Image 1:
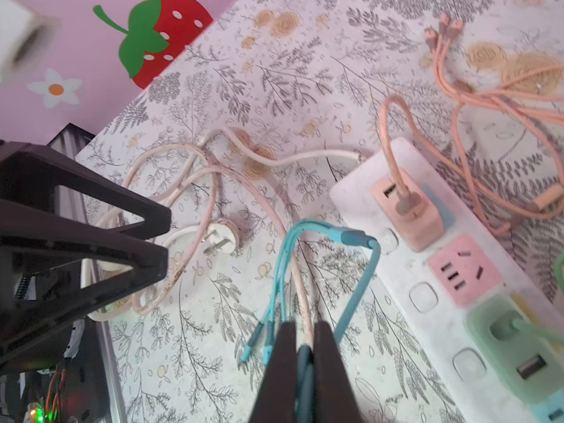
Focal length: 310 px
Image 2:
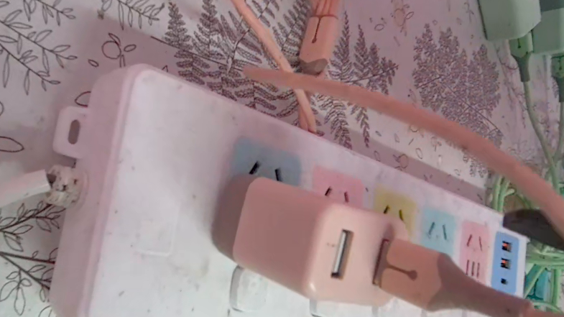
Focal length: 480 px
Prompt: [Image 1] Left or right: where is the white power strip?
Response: right

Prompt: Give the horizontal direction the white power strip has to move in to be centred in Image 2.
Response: right

